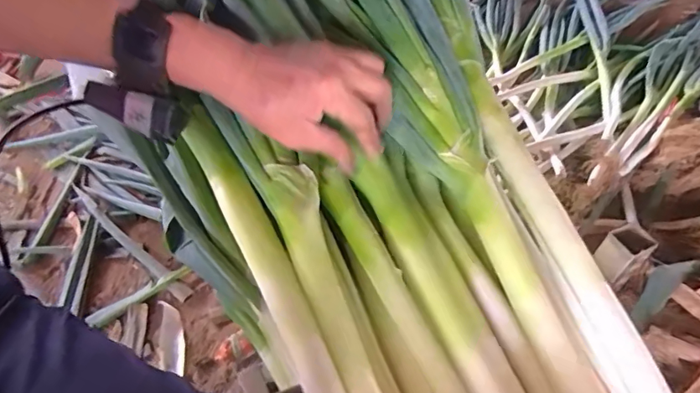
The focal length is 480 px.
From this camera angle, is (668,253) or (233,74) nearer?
(233,74)

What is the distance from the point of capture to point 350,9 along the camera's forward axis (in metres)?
0.455

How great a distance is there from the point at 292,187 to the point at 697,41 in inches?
48.24

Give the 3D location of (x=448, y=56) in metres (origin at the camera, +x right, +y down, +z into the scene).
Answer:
(0.091, -0.129, 0.444)

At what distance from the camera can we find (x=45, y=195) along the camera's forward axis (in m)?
0.968

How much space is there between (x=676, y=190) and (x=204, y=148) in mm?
871

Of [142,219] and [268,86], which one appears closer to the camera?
[268,86]

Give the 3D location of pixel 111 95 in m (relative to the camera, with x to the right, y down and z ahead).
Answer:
(-0.178, -0.076, 0.357)

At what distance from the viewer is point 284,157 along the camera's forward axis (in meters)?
0.392

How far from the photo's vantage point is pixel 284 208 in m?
0.374

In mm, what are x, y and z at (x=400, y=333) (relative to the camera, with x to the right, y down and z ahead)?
(40, 108, 379)

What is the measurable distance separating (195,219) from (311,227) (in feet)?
0.354

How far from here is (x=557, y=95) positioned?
1123 mm

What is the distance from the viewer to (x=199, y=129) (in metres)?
0.402

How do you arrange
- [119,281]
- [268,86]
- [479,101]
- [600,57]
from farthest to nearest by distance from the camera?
[600,57], [119,281], [479,101], [268,86]

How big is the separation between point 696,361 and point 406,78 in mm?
552

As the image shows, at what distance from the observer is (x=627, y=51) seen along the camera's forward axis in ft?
3.909

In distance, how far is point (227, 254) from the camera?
0.386 metres

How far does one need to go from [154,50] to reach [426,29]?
242 mm

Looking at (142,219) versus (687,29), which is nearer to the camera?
(142,219)

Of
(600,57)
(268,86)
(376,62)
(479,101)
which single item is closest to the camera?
(268,86)

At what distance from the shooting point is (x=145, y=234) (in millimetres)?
871

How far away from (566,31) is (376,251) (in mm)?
1211
